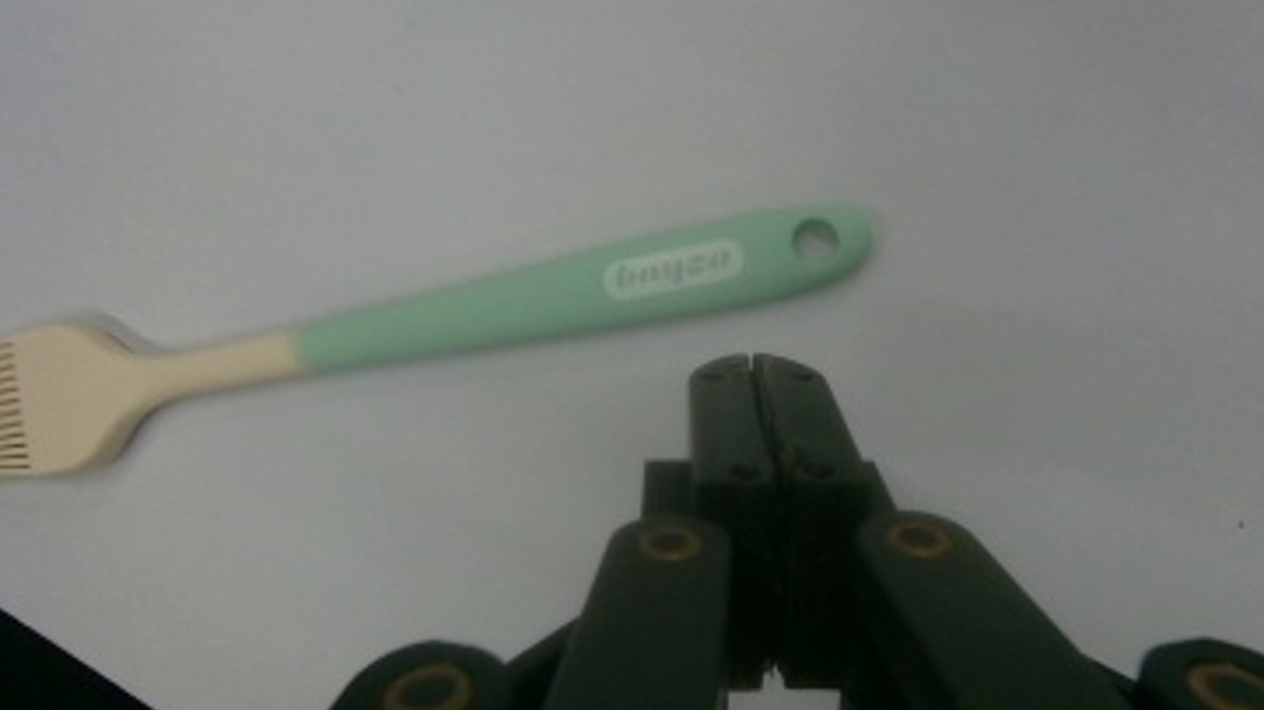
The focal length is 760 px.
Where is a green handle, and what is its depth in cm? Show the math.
Position in the image: (740, 260)
Opposite edges: (298, 353), (870, 233)
Size in pixels = √((870 - 298)² + (353 - 233)²) = 584 px
True size ≈ 11.5 cm
Depth = focal length · true size / size in pixels = 760 · 11.5 / 584 = 15.0 cm
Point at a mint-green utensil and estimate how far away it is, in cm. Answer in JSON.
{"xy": [50, 393], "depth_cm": 17.0}
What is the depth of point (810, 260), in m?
0.137
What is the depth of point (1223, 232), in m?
0.124
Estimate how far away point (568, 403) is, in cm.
14.8
